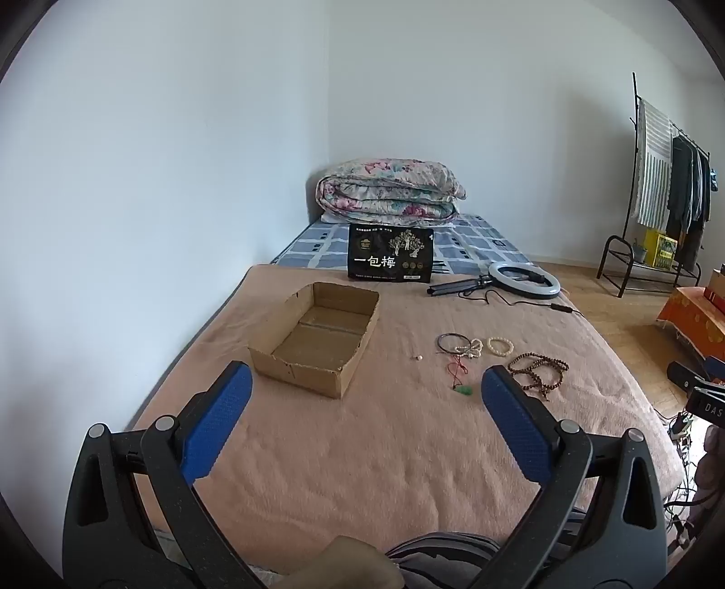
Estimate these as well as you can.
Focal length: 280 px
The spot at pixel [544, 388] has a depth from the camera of 39.6 centimeters.
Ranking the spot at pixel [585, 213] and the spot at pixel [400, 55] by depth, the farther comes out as the spot at pixel [585, 213].
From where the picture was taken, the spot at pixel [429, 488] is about 27.4 centimeters away.
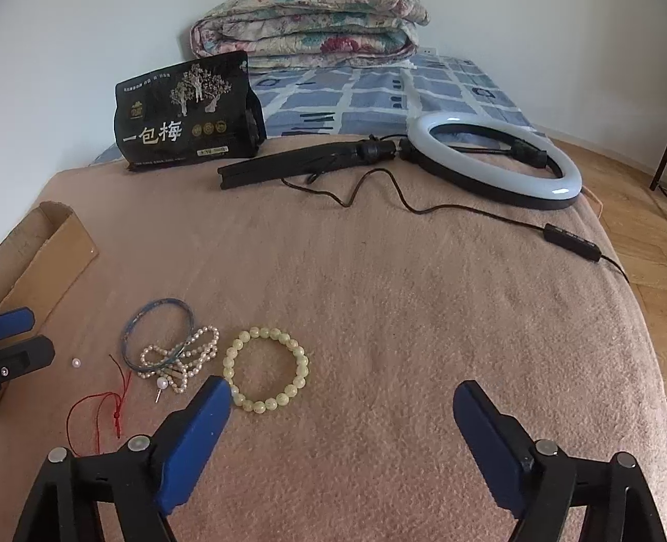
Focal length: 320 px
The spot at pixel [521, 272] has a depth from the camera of 24.1 centimeters.
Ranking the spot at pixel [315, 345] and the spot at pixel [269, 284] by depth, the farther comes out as the spot at pixel [269, 284].
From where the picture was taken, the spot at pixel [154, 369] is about 19.7 centimeters away.
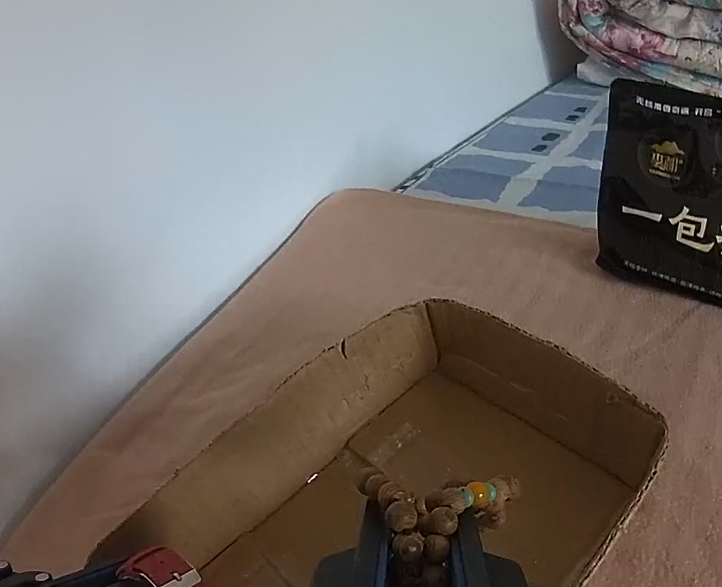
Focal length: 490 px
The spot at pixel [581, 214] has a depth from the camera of 45.2 centimeters.
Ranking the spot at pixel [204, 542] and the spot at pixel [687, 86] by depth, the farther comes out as the spot at pixel [687, 86].
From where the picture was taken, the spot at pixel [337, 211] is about 51.4 centimeters away.
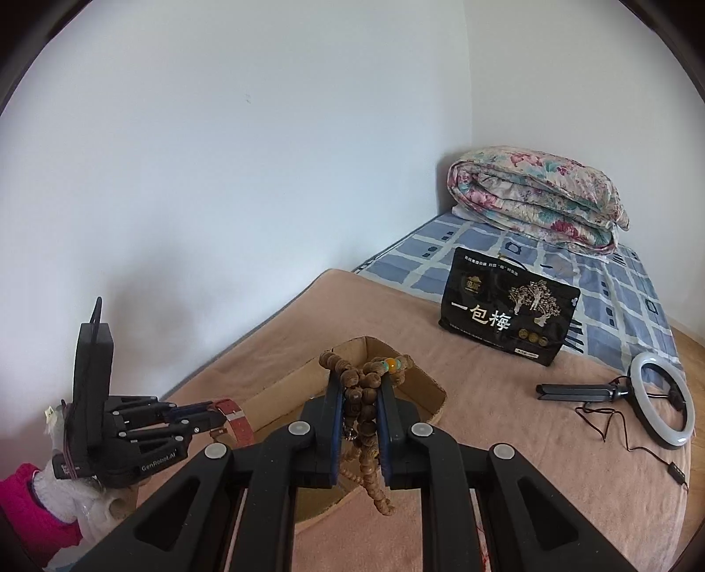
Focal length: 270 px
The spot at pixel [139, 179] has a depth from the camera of 26.1 centimeters.
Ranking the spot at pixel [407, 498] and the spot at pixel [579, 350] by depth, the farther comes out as the spot at pixel [579, 350].
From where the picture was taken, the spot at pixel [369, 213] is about 71.2 centimeters away.
